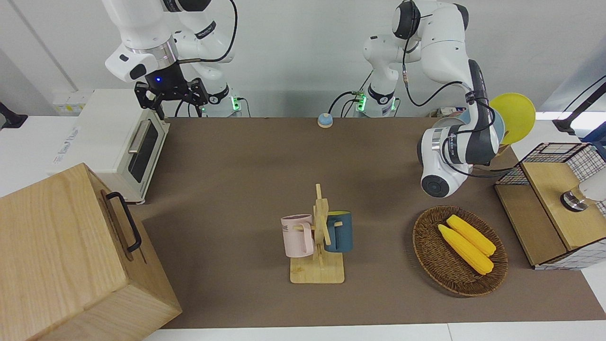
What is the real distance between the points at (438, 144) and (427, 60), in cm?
22.7
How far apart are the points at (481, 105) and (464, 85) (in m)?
0.07
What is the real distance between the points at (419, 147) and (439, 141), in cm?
5.4
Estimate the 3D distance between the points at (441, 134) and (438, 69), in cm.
16.8
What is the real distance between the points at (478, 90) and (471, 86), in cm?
2.1
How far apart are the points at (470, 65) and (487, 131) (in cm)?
17.5
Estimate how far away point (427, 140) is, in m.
0.76
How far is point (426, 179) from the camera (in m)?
0.76
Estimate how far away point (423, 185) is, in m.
0.77
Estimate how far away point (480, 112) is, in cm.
68.9
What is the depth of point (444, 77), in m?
0.75
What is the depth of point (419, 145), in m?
0.78
